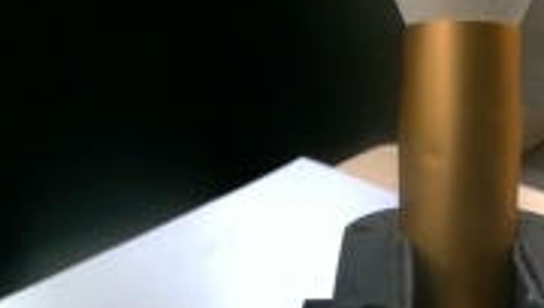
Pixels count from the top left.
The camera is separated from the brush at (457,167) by 77 mm.
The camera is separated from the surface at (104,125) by 1274 mm.
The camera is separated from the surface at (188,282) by 474 mm.
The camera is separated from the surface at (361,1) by 1499 mm.
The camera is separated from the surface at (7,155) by 1187 mm.
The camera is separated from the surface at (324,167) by 591 mm.
